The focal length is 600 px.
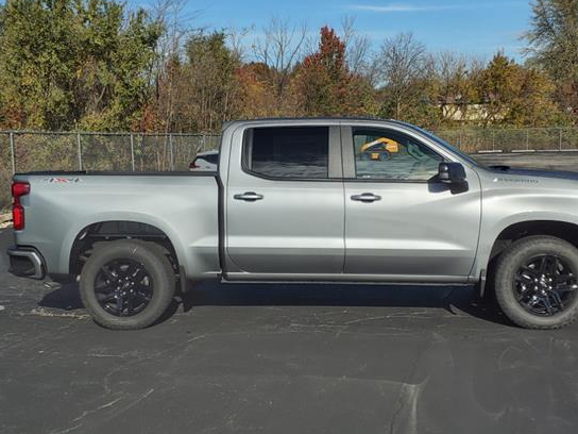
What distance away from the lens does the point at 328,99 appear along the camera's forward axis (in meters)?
33.6

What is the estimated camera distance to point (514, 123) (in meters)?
47.2

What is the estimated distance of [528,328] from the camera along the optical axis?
5.22 m

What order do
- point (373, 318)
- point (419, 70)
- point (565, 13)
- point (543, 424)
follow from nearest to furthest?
point (543, 424), point (373, 318), point (419, 70), point (565, 13)

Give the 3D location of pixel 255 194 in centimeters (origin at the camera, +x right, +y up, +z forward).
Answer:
(-29, 20, 522)

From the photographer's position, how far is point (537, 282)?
5.20 meters

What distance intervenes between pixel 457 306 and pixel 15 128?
1582 centimetres

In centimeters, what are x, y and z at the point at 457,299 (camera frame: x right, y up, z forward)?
(179, -87, 630)

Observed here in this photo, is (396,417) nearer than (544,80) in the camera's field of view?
Yes

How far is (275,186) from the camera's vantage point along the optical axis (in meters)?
5.24

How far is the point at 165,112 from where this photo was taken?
22308 millimetres

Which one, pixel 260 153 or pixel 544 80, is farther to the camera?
pixel 544 80

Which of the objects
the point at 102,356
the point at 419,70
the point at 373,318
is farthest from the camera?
the point at 419,70

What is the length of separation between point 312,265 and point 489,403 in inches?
78.2

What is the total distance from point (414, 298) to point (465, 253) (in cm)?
134

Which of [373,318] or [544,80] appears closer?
[373,318]

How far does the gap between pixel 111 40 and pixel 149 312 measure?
1489cm

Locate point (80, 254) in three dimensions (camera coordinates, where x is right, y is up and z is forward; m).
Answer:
(-1.91, -0.35, 5.56)

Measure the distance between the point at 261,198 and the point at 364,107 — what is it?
3417 cm

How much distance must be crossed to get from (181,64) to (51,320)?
732 inches

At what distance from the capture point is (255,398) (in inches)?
156

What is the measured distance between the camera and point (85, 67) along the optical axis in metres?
18.4

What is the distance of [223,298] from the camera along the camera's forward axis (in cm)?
648
